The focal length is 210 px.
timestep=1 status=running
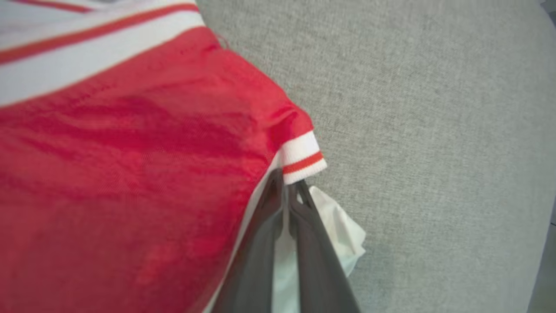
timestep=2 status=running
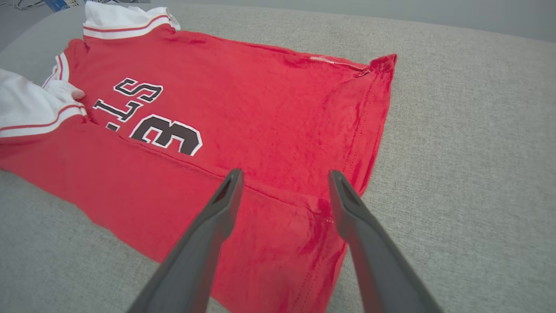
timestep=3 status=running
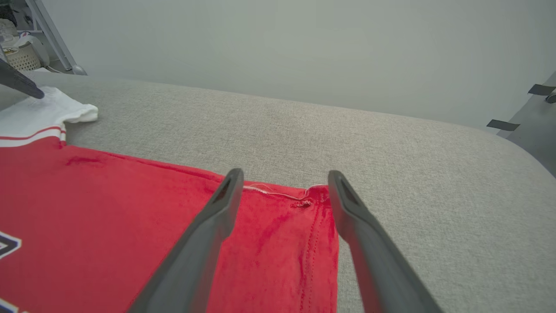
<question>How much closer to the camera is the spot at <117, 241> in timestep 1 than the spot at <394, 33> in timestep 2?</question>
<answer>16.8 centimeters</answer>
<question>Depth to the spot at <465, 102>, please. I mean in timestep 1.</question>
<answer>About 12.1 centimeters</answer>
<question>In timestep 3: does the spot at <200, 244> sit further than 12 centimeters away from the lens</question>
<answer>No</answer>
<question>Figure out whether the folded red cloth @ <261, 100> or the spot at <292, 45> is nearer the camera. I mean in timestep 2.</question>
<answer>The folded red cloth @ <261, 100></answer>
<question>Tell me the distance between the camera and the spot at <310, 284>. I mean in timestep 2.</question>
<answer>About 13.5 centimeters</answer>
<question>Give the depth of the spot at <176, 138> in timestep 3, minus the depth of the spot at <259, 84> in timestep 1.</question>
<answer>13.9 centimeters</answer>
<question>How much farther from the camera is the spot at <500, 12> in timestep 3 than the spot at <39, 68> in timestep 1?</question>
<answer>25.4 centimeters</answer>
